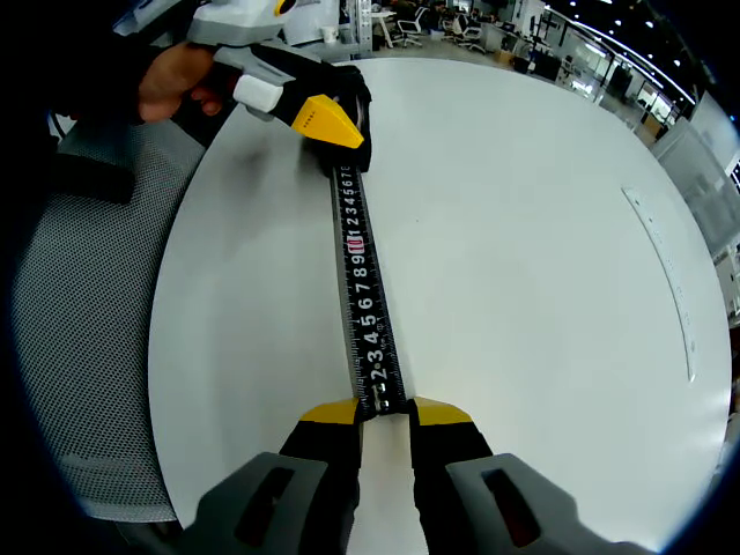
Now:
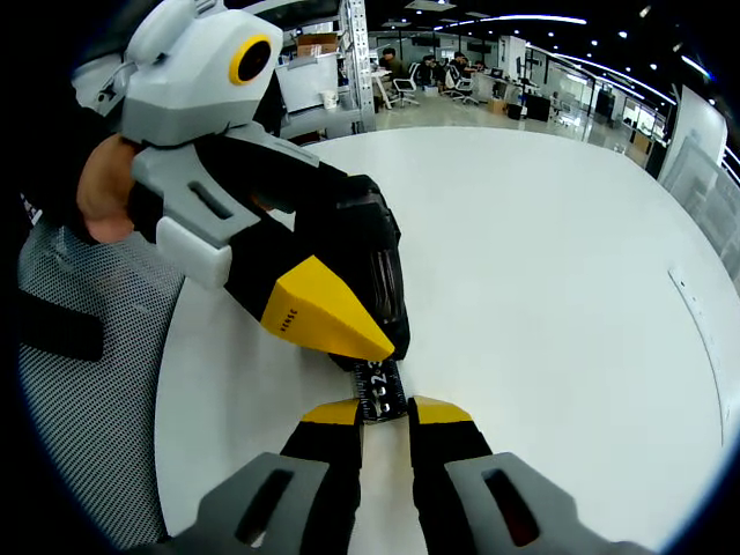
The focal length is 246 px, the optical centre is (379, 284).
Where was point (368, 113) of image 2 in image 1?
[365, 47]
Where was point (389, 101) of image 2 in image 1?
[391, 40]
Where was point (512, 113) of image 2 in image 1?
[519, 67]
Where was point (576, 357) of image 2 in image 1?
[505, 193]
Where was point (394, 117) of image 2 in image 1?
[395, 54]
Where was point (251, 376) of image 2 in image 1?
[259, 192]
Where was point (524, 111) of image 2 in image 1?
[531, 66]
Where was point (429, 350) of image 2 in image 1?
[387, 169]
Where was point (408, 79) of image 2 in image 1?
[413, 21]
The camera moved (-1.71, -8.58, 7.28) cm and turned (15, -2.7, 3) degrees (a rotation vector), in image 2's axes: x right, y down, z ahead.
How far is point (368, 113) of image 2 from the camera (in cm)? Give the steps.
Same point in image 1: (365, 47)
Lens distortion: too large to triangulate
Depth ~ 73.5 cm
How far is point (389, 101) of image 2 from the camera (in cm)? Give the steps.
Same point in image 1: (391, 40)
Lens distortion: too large to triangulate
Depth ~ 324.5 cm
